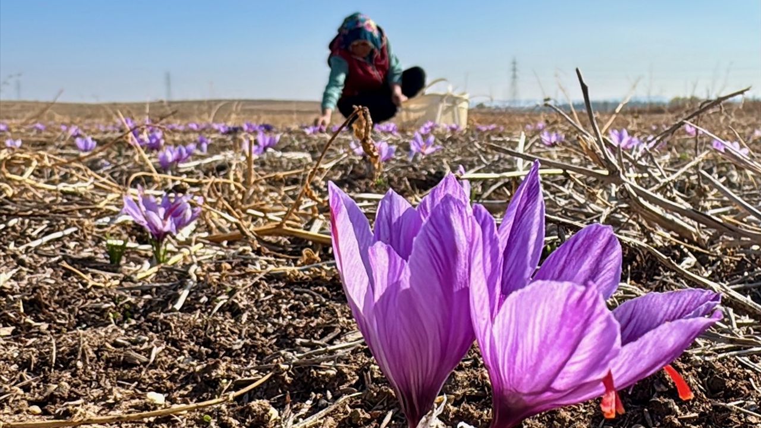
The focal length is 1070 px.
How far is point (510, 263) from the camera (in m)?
0.303
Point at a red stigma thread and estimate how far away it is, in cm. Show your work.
Position in the image: (610, 398)
Endpoints: (608, 371), (613, 418)
Apparent size = √((613 − 608)² + (418 − 371)²) = 47 px
True size ≈ 1.2 cm
Depth = focal length × true size / apparent size = 1070 × 1.2 / 47 = 27.3 cm
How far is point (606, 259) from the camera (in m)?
0.300
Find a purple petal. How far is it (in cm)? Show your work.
Position in the image: (523, 233)
Endpoints: (512, 291), (535, 161)
Apparent size = √((535 − 512)² + (291 − 161)²) = 132 px
True size ≈ 3.7 cm
Depth = focal length × true size / apparent size = 1070 × 3.7 / 132 = 30.0 cm
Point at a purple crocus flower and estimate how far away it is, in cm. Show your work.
Position in the image: (568, 315)
Endpoints: (481, 270), (685, 384)
Apparent size = √((685 − 481)² + (384 − 270)²) = 234 px
True size ≈ 6.1 cm
Depth = focal length × true size / apparent size = 1070 × 6.1 / 234 = 27.9 cm
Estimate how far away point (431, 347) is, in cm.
29.4
